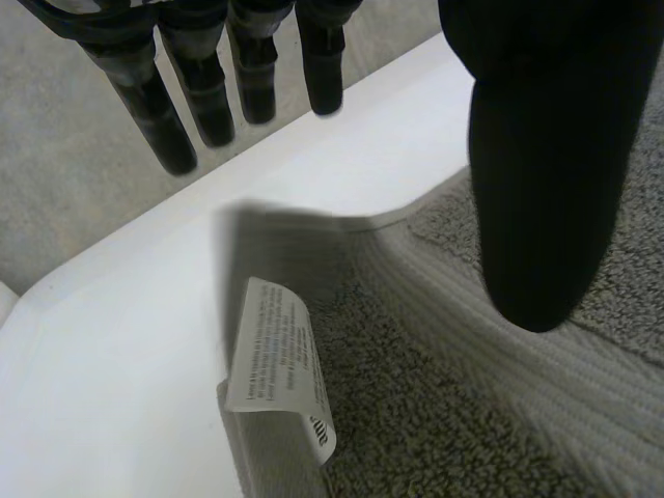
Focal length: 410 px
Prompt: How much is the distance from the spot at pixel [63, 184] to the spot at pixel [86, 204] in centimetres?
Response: 3.6 centimeters.

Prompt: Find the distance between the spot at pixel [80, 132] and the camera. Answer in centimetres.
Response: 50.2 centimeters.

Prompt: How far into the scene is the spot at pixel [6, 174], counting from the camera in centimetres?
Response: 49.0 centimeters.

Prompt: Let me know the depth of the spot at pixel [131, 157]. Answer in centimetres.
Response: 53.5 centimeters.

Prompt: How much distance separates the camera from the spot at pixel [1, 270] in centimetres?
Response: 52.1 centimeters.

